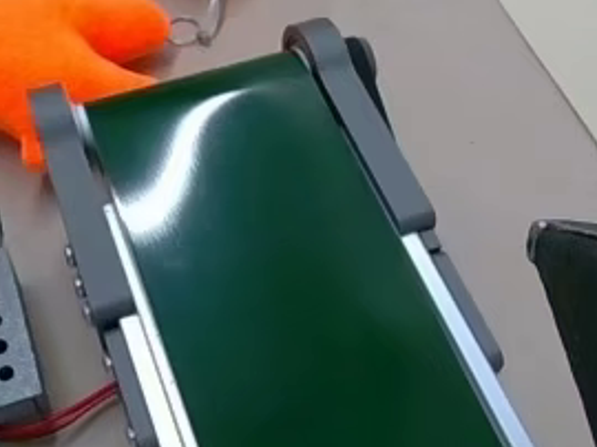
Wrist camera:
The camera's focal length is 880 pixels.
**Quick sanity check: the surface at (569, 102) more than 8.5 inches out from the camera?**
yes

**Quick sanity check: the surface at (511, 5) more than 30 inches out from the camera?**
no

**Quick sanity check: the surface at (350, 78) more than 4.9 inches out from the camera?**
yes

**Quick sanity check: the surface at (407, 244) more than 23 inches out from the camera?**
no

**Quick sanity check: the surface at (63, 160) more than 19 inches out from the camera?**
no

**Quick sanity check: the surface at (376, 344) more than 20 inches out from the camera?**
no

